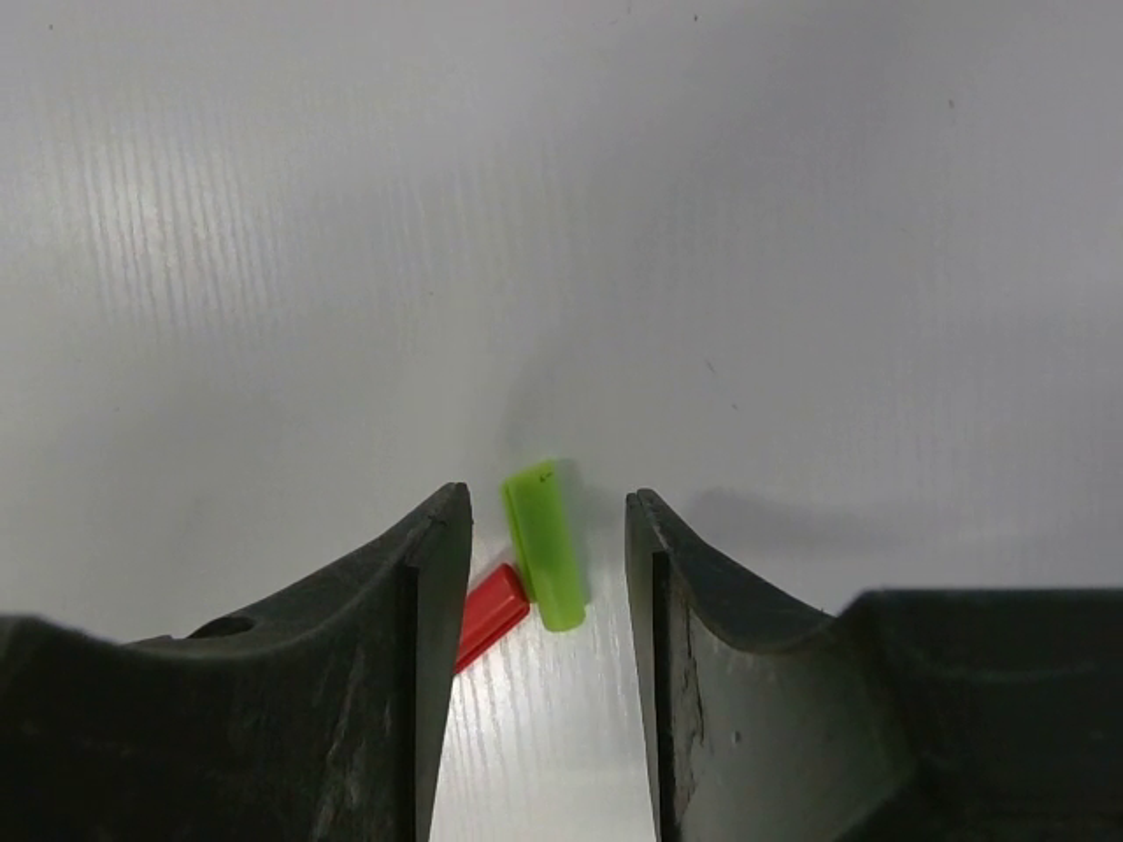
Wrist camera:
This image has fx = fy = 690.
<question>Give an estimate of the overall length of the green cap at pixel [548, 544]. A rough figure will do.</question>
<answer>4 centimeters</answer>
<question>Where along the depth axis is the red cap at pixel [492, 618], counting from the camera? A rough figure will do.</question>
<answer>17 centimeters</answer>
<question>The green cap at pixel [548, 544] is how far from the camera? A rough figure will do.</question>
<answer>17 centimeters</answer>
